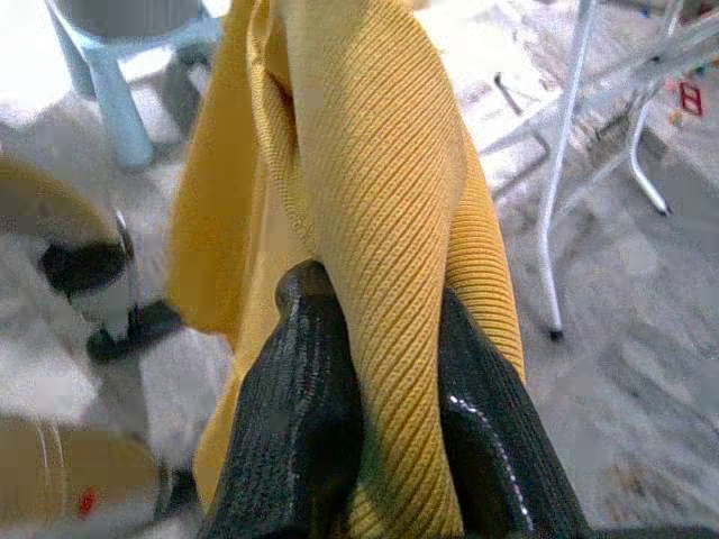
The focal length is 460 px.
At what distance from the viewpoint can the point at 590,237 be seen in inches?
44.35

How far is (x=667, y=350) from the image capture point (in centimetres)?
101.9

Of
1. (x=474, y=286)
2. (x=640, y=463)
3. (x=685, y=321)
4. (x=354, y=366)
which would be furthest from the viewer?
(x=685, y=321)

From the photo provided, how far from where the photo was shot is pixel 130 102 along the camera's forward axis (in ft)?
2.959

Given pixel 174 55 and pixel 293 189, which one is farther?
pixel 174 55

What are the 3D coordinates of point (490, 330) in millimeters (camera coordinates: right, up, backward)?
(23, -12, -80)

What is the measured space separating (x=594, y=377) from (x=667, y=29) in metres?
0.740

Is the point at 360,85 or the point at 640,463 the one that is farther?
the point at 640,463

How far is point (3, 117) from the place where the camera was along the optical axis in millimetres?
992

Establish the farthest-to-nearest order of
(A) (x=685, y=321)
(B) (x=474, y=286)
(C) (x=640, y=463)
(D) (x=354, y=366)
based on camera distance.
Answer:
(A) (x=685, y=321)
(C) (x=640, y=463)
(B) (x=474, y=286)
(D) (x=354, y=366)

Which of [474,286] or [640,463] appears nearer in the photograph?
[474,286]

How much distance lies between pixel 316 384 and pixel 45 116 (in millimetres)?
1232

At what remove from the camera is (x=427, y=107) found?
0.072 meters

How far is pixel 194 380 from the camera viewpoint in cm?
83.4

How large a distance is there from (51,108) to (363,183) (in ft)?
4.047

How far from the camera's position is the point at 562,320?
1.006m

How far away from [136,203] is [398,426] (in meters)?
1.029

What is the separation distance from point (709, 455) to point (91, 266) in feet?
3.856

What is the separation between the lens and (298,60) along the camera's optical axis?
0.077 meters

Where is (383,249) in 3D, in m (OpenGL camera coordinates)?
(0.003, 0.002, -0.062)

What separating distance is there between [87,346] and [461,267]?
897mm

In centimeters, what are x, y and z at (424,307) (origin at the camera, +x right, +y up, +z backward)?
(0.9, -0.6, -6.0)

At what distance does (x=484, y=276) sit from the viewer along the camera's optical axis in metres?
0.085
